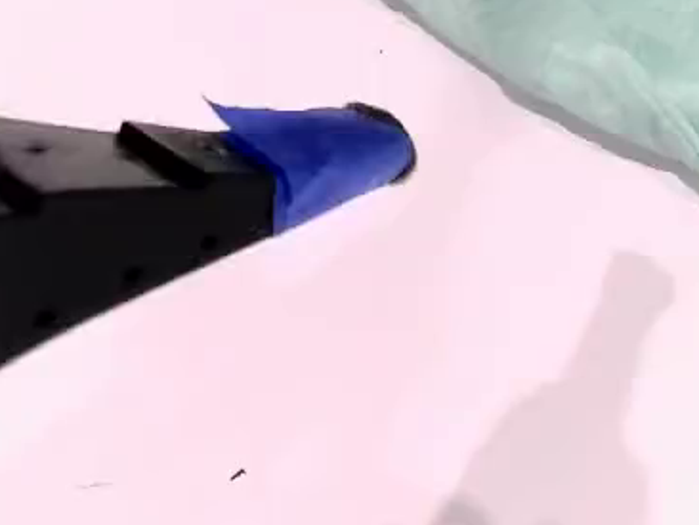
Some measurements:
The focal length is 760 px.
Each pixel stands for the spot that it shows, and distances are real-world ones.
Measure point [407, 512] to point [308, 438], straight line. 1.4 in
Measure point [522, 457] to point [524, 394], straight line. 0.5 in
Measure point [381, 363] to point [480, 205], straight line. 1.8 in
